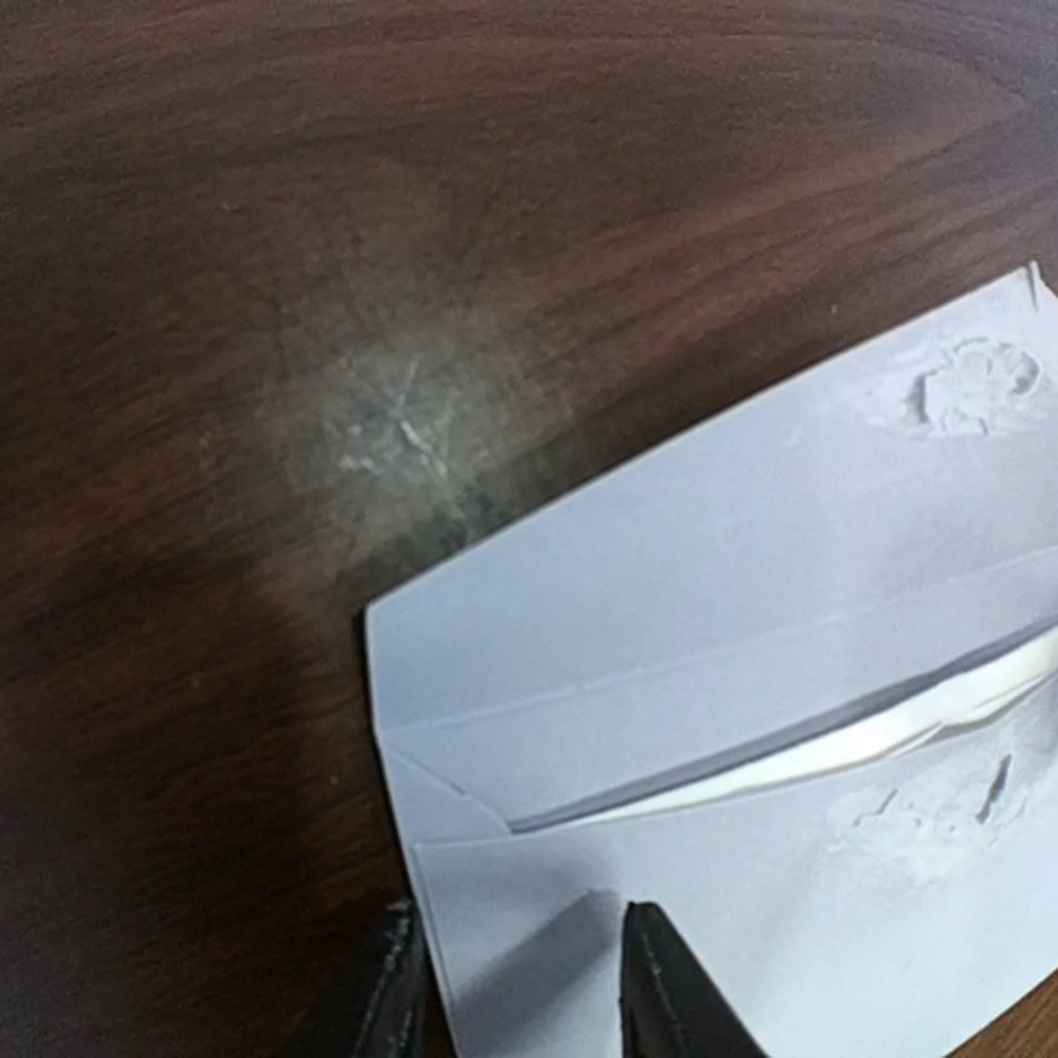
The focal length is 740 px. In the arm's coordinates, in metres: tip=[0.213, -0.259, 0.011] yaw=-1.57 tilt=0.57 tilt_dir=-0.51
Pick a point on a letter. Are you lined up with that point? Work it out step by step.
Letter: at (893, 739)
Going straight down, the gripper lands at: (513, 922)
Gap right in the picture ~ 0.071 m
Gap up in the picture ~ 0.022 m
Picture right, in the arm's axes = (cos(yaw), sin(yaw)) = (cos(-1.57), sin(-1.57)) = (0.001, -1.000)
Picture up, in the arm's axes = (-sin(yaw), cos(yaw)) = (1.000, 0.001)
Move = gap right * picture right + gap up * picture up = 0.071 * (0.001, -1.000) + 0.022 * (1.000, 0.001) = (0.022, -0.071) m
New position = tip + move = (0.213, -0.259) + (0.022, -0.071) = (0.235, -0.330) m
Length of the move = sqrt(0.022**2 + (-0.071)**2) = 0.074 m
Lined up (within 0.02 m)? 0.074 >= 0.02, so no
